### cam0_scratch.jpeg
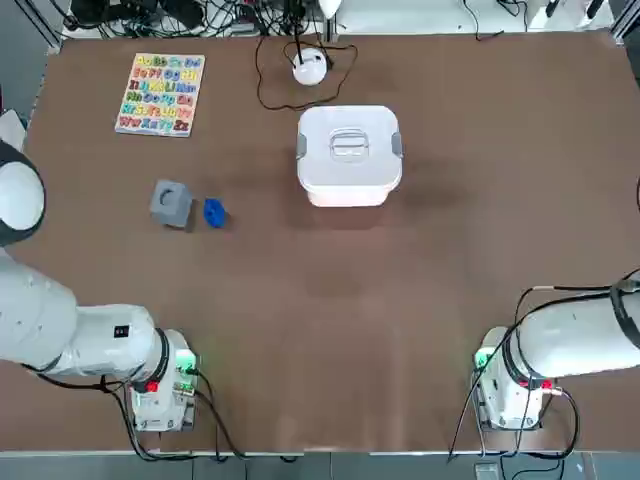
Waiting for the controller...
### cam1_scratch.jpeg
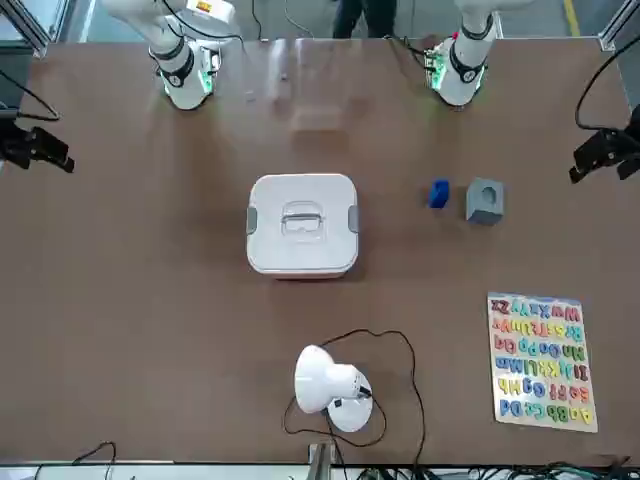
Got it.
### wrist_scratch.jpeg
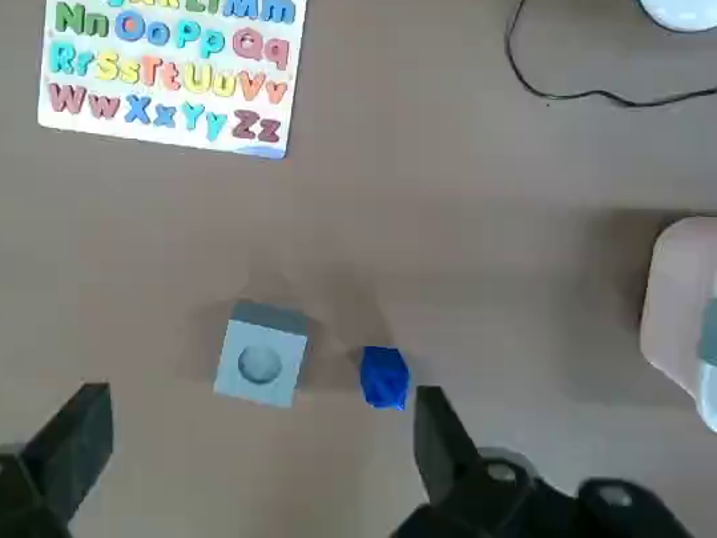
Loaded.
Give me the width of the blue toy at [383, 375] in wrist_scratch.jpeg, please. 5.7 cm
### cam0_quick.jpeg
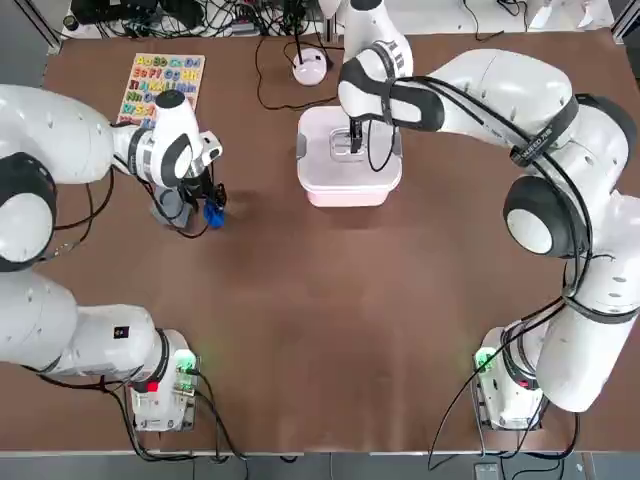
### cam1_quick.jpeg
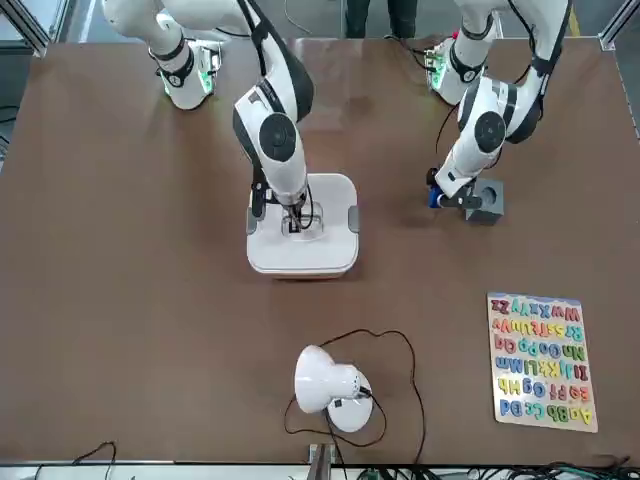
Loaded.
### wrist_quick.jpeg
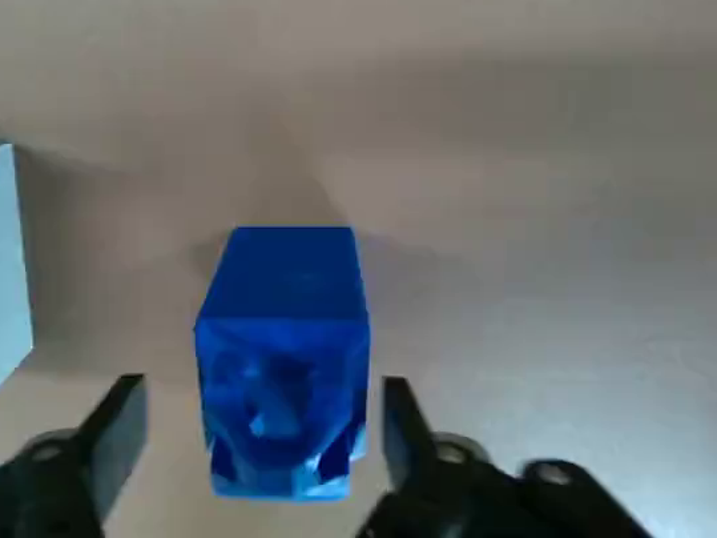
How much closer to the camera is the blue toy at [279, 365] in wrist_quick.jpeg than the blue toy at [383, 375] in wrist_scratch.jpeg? 46.6 cm
